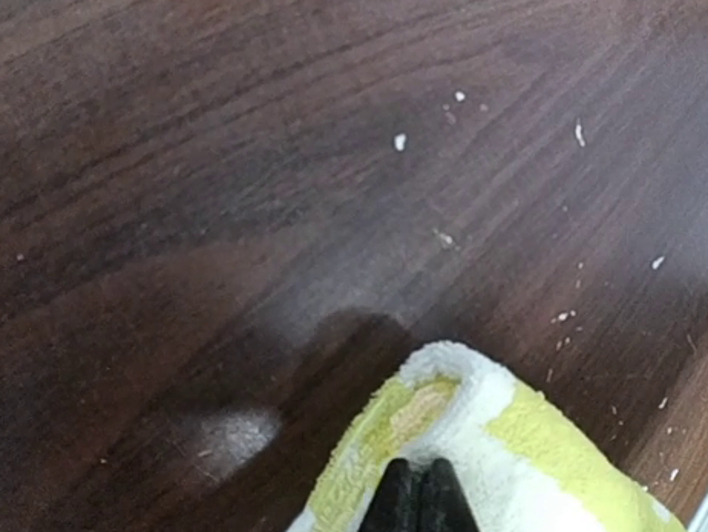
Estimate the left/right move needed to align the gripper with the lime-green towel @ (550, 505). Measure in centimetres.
2.9 cm right

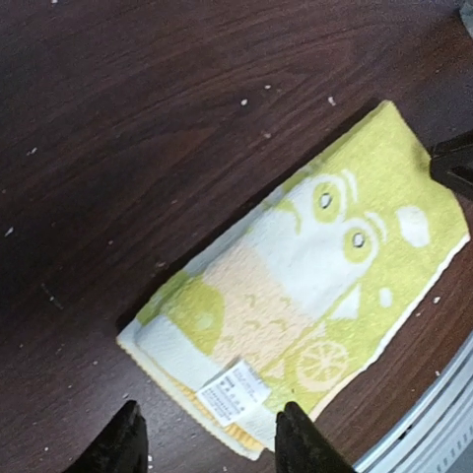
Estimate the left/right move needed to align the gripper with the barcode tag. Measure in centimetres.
1.4 cm right

